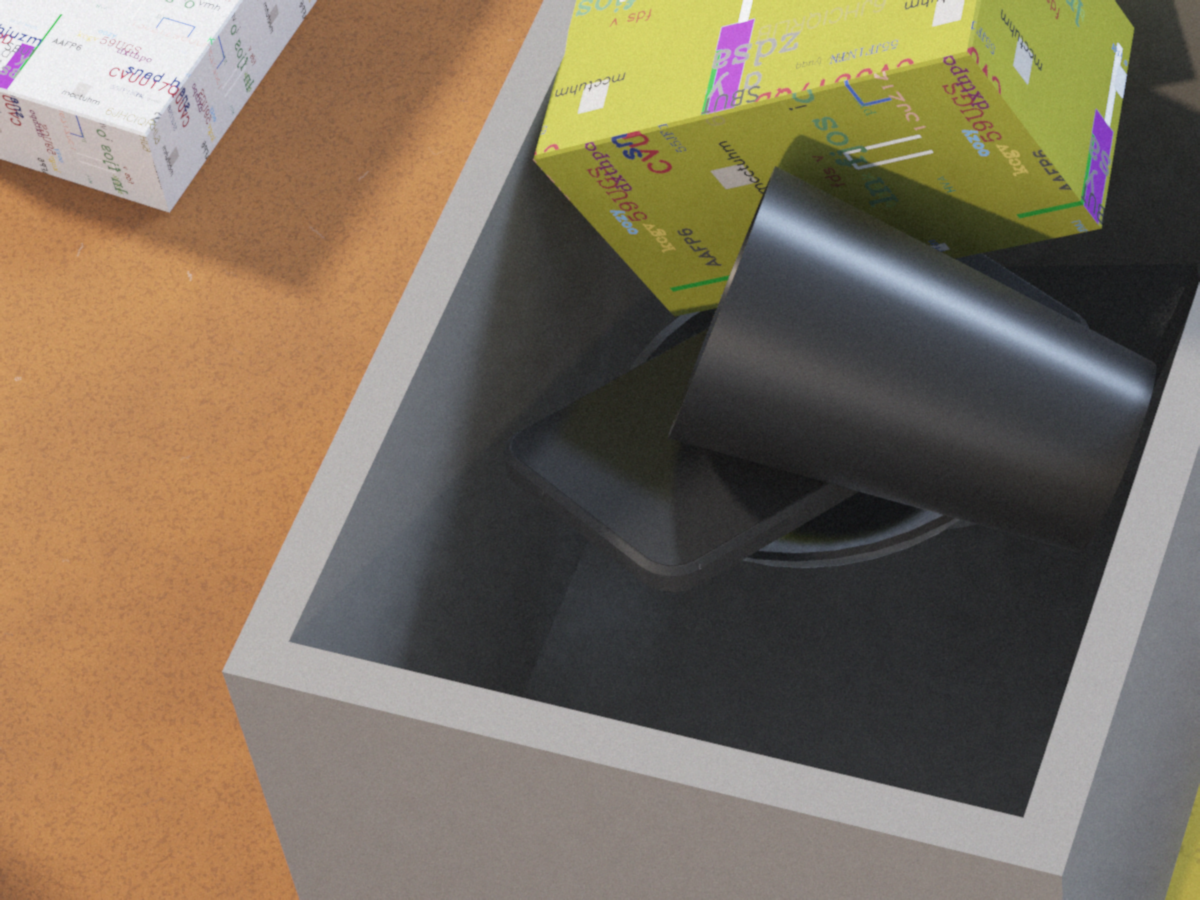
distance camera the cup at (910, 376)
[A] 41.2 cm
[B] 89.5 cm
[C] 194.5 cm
B
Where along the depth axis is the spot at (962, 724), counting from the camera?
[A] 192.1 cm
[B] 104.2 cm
B
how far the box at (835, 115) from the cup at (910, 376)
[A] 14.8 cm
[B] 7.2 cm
B
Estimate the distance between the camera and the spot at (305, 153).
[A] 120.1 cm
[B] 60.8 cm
A
